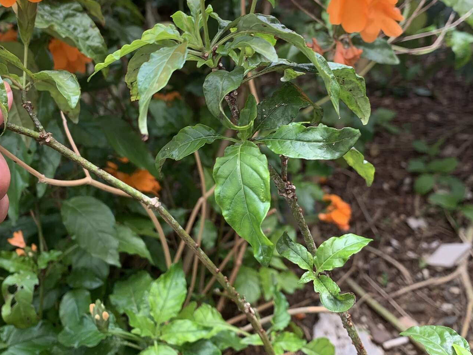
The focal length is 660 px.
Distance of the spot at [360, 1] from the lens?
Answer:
about 67.3cm
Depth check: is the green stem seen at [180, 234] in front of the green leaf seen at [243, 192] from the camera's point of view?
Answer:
no
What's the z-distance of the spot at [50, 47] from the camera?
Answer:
about 79.1cm
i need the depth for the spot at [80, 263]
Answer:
about 81.1cm
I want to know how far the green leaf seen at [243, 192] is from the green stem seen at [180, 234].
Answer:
about 11.0cm
